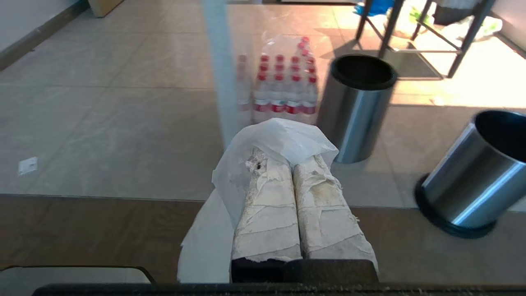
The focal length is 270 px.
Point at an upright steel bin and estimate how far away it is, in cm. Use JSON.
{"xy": [355, 107], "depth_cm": 81.4}
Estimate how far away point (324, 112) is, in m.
0.916
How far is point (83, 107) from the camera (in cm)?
121.4
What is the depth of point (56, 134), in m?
1.087
